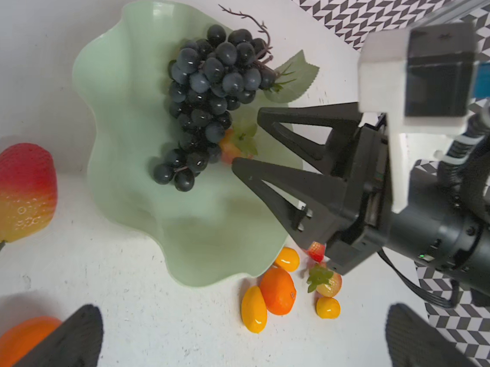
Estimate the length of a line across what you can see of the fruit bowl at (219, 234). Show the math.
Real span: about 19.5 cm
Edge pixels: (122, 11), (211, 283)
Span in pixels = sqrt((211 - 122)^2 + (283 - 11)^2) = 286 px
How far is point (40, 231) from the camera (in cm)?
19.0
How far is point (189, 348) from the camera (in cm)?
24.0
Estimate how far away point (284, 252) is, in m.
0.325
